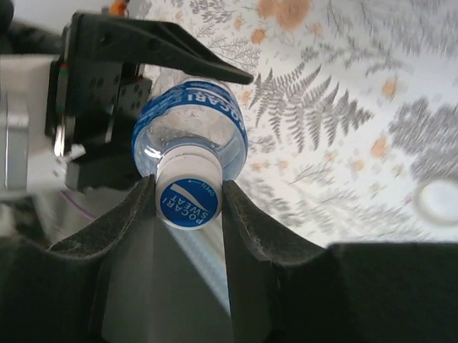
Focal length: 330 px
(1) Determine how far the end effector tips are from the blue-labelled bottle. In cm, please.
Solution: 3.2 centimeters
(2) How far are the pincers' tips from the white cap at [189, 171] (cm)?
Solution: 1.5 centimeters
